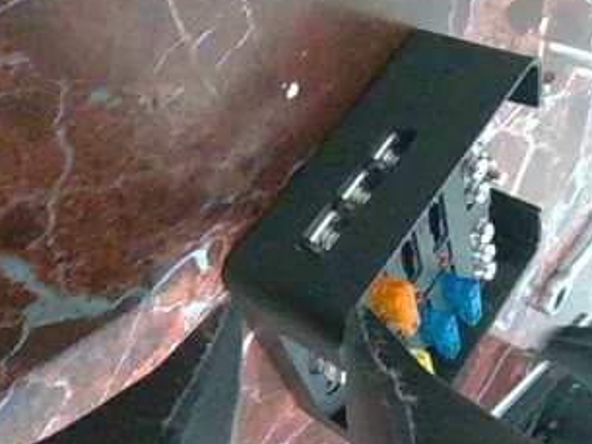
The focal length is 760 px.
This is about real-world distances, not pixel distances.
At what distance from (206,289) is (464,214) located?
0.242 ft

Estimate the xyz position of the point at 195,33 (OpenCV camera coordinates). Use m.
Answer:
(-0.018, -0.033, 0.134)

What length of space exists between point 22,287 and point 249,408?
91mm

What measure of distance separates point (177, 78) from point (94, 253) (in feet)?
0.11

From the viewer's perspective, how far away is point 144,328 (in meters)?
0.15

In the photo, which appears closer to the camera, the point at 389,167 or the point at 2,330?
the point at 2,330

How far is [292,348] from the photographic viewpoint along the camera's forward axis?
17.9 centimetres

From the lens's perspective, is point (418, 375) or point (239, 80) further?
point (239, 80)

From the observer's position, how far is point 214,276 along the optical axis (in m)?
0.17

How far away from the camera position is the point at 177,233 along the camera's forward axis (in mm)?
150

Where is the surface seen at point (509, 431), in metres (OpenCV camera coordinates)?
(0.023, 0.023, 0.082)

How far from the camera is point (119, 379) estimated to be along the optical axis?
6.02 inches

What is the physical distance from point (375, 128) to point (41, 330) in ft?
0.29

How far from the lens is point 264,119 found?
15.9cm

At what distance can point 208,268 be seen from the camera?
16.3 centimetres

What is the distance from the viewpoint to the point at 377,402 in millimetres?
97

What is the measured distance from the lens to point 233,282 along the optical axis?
16.5 cm

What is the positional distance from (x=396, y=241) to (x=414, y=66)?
0.05 m

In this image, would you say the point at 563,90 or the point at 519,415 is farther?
the point at 519,415

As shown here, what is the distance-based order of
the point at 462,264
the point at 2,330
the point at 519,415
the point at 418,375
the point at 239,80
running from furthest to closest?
the point at 519,415 → the point at 462,264 → the point at 239,80 → the point at 2,330 → the point at 418,375

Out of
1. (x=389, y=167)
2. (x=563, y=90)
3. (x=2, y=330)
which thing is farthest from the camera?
(x=563, y=90)

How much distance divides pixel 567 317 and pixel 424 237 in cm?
33.8

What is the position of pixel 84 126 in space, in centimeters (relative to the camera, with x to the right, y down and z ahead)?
(-3.4, -1.5, 12.2)
